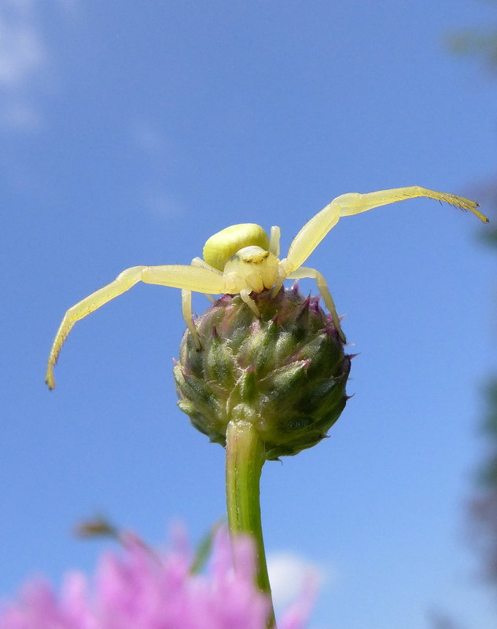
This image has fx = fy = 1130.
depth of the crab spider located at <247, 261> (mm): 67
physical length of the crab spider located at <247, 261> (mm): 27
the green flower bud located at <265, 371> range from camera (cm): 6.1
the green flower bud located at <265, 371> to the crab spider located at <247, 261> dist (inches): 0.3
